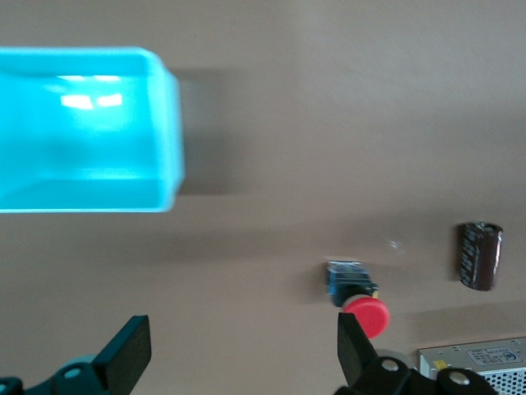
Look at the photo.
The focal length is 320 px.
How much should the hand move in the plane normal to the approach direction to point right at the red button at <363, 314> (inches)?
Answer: Right by 3.5 inches; down by 1.4 inches
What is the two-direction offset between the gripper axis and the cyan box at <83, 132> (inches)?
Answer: Left by 5.9 inches; up by 4.4 inches
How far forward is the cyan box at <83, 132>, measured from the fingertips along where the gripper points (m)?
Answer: Roughly 0.125 metres
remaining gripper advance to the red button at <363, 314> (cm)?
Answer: Roughly 8.6 centimetres
